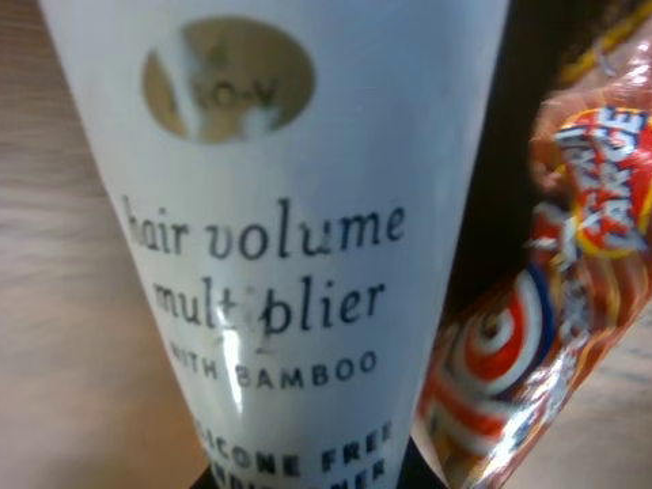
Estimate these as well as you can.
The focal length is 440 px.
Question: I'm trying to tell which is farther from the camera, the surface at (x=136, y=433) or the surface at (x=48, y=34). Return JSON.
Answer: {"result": "surface at (x=136, y=433)"}

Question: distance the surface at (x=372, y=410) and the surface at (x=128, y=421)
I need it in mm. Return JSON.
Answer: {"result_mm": 162}

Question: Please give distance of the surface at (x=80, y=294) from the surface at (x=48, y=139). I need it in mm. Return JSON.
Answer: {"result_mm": 55}

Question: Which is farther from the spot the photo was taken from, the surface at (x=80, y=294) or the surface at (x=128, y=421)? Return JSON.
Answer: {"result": "surface at (x=128, y=421)"}

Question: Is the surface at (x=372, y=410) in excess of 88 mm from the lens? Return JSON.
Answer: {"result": false}

